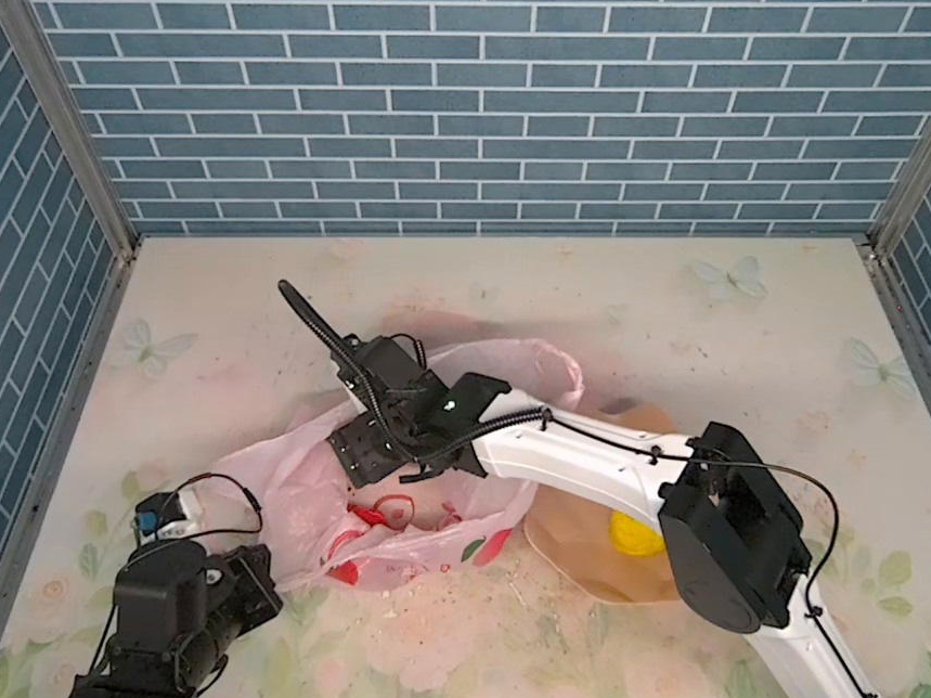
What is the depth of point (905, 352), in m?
1.132
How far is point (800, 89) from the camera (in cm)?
107.4
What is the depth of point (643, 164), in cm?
116.8
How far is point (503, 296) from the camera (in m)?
1.163
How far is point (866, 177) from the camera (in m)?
1.193
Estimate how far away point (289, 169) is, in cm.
117.3
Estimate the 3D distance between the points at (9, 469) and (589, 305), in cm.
78.3
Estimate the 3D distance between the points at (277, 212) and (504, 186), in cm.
35.6
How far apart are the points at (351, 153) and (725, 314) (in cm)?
59.1
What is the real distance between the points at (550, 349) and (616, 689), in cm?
36.3
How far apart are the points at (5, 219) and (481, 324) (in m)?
0.619
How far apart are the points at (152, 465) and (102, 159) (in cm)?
46.1
